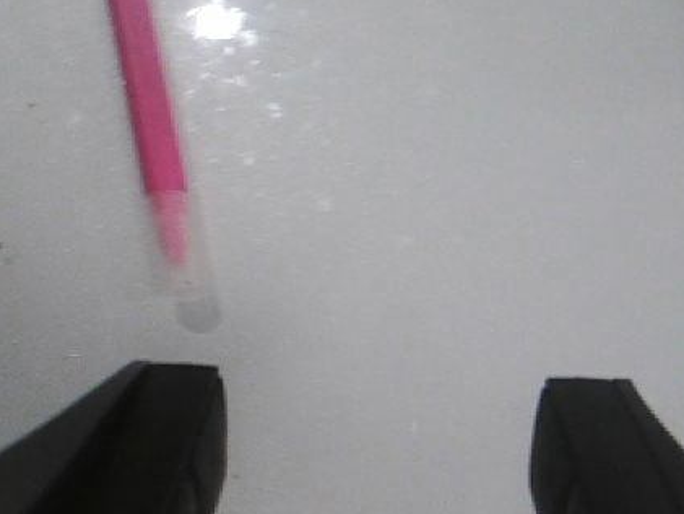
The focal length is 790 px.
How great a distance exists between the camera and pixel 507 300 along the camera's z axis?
0.286 metres

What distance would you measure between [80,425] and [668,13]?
0.948ft

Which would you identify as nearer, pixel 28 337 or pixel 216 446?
pixel 216 446

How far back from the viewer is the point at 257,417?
281mm

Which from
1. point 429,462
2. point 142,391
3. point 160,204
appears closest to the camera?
point 142,391

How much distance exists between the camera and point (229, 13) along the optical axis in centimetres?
31.4

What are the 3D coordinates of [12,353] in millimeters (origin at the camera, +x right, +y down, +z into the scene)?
(-115, 34, 289)

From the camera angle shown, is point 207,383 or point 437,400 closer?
point 207,383

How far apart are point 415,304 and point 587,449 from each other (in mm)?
194

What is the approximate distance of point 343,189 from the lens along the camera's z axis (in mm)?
297

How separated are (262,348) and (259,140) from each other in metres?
0.078

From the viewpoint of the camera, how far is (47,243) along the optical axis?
297 mm

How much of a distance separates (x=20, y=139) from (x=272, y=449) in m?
0.149

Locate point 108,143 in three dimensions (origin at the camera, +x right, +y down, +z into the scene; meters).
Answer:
(-0.087, -0.042, 0.304)

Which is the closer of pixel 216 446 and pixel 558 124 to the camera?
pixel 216 446

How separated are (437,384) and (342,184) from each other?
0.267 ft

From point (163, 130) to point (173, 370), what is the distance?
19.3 centimetres

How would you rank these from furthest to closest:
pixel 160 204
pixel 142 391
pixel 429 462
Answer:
pixel 160 204 → pixel 429 462 → pixel 142 391

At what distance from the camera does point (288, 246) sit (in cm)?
29.4

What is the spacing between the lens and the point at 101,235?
0.297 m

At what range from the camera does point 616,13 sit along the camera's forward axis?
1.011 ft

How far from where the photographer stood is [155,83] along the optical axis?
0.295 meters

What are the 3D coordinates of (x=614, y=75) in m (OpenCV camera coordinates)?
(0.106, -0.070, 0.303)
